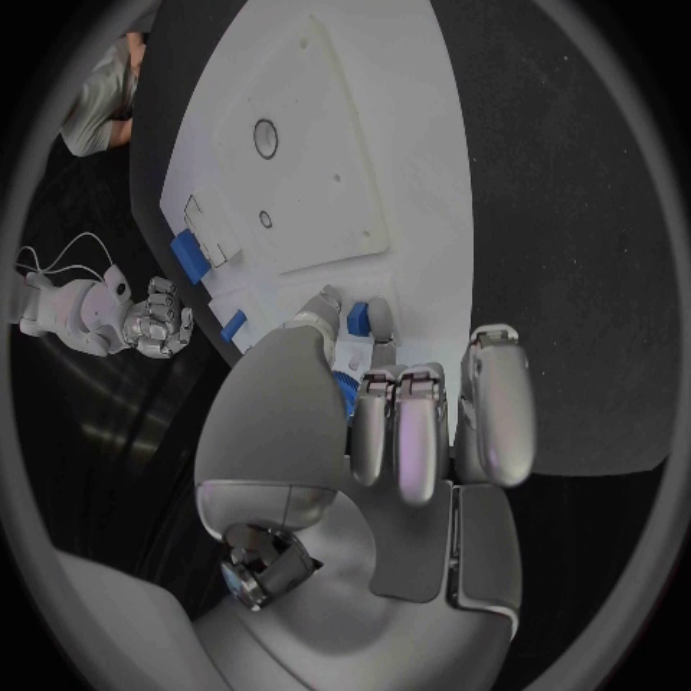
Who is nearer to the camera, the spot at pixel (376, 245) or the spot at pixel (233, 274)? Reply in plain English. Comparing the spot at pixel (376, 245) with the spot at pixel (233, 274), the nearer to the camera is the spot at pixel (376, 245).
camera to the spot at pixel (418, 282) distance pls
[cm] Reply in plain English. The distance between the lens and the spot at pixel (418, 282) is 12 cm.
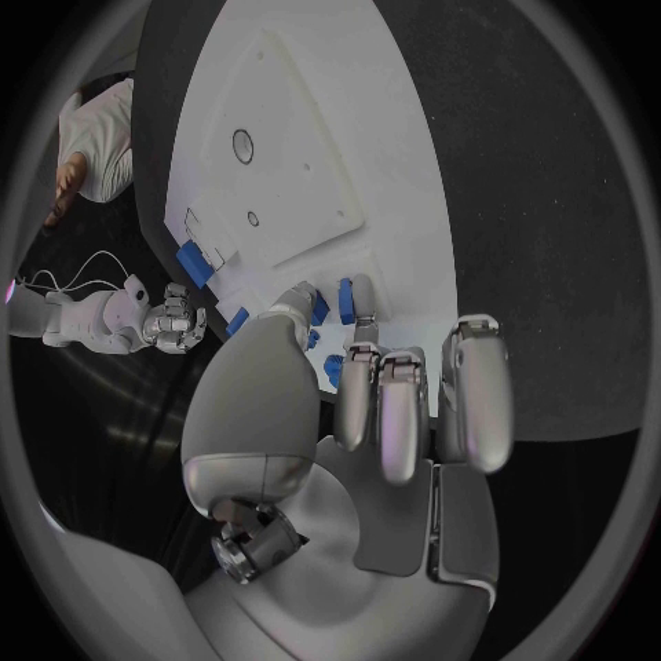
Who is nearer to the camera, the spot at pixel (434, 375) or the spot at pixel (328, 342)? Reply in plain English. Comparing the spot at pixel (434, 375) with the spot at pixel (328, 342), the nearer to the camera is the spot at pixel (434, 375).
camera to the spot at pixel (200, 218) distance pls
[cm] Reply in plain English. The distance between the lens and the spot at pixel (200, 218) is 15 cm.
